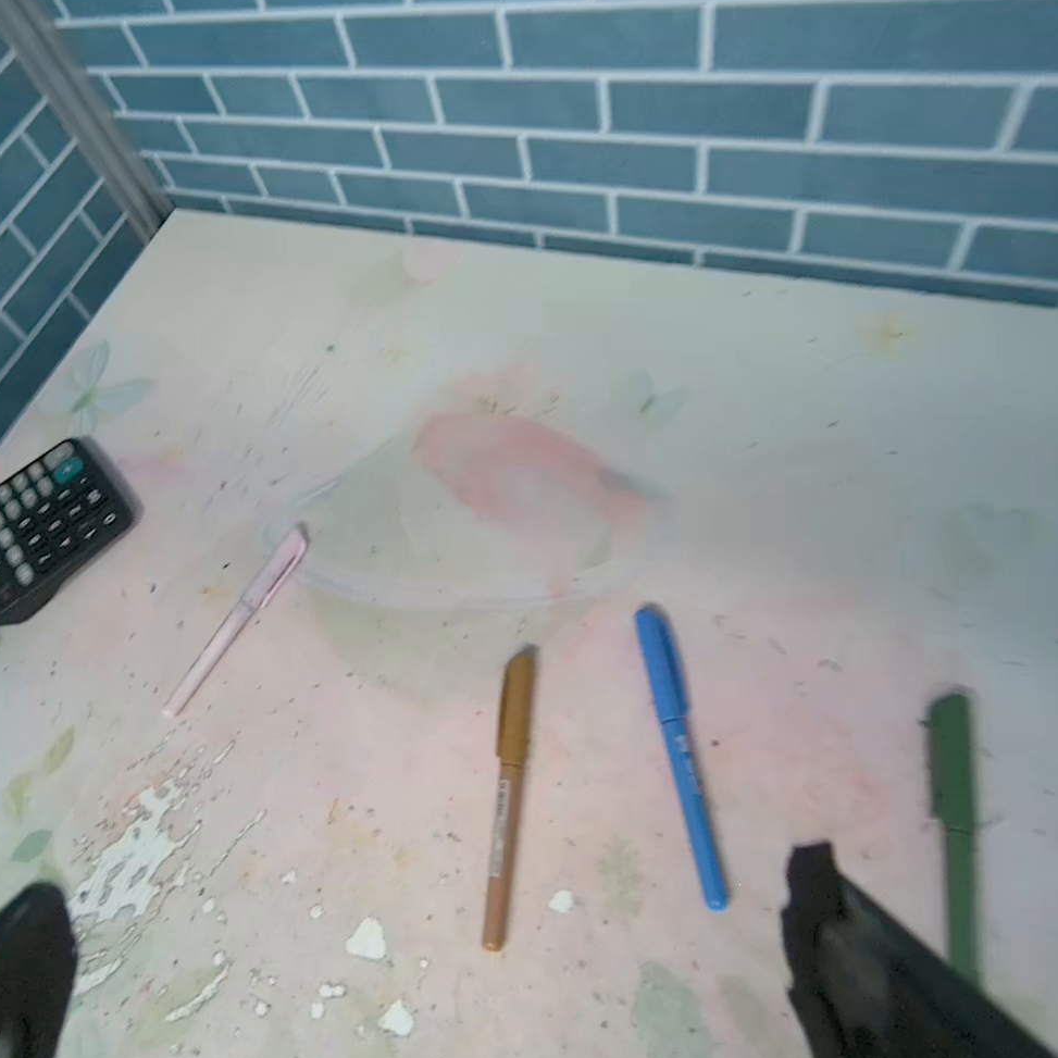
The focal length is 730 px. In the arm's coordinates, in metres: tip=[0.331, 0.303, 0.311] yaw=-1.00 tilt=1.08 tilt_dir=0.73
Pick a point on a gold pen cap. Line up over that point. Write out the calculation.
Gold pen cap: pixel (514, 719)
Where the gripper would land: (597, 990)
Error right in the image ≈ -0.028 m
Error up in the image ≈ 0.118 m
Image right, in the arm's axes = (cos(yaw), sin(yaw)) = (cos(-1.00), sin(-1.00)) = (0.540, -0.841)
Image up, in the arm's axes = (-sin(yaw), cos(yaw)) = (0.841, 0.540)
Move = error right * image right + error up * image up = -0.028 * (0.540, -0.841) + 0.118 * (0.841, 0.540) = (0.084, 0.087) m
Goal = tip + move = (0.331, 0.303) + (0.084, 0.087) = (0.415, 0.390) m
Distance to move = sqrt(0.084^2 + 0.087^2) = 0.121 m
Lined up before moving (within 0.02 m)? 0.121 >= 0.02, so no
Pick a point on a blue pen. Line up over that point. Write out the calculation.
Blue pen: pixel (659, 650)
Where the gripper would land: (597, 990)
Error right in the image ≈ 0.054 m
Error up in the image ≈ 0.144 m
Image right, in the arm's axes = (cos(yaw), sin(yaw)) = (cos(-1.00), sin(-1.00)) = (0.540, -0.841)
Image up, in the arm's axes = (-sin(yaw), cos(yaw)) = (0.841, 0.540)
Move = error right * image right + error up * image up = 0.054 * (0.540, -0.841) + 0.144 * (0.841, 0.540) = (0.150, 0.032) m
Goal = tip + move = (0.331, 0.303) + (0.150, 0.032) = (0.481, 0.335) m
Distance to move = sqrt(0.150^2 + 0.032^2) = 0.153 m
Lined up before moving (within 0.02 m)? 0.153 >= 0.02, so no
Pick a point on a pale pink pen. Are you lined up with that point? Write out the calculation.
Pale pink pen: pixel (289, 551)
Where the gripper would land: (597, 990)
Error right in the image ≈ -0.173 m
Error up in the image ≈ 0.238 m
Image right, in the arm's axes = (cos(yaw), sin(yaw)) = (cos(-1.00), sin(-1.00)) = (0.540, -0.841)
Image up, in the arm's axes = (-sin(yaw), cos(yaw)) = (0.841, 0.540)
Move = error right * image right + error up * image up = -0.173 * (0.540, -0.841) + 0.238 * (0.841, 0.540) = (0.107, 0.274) m
Goal = tip + move = (0.331, 0.303) + (0.107, 0.274) = (0.438, 0.577) m
Distance to move = sqrt(0.107^2 + 0.274^2) = 0.294 m
Lined up (within 0.02 m)? 0.294 >= 0.02, so no
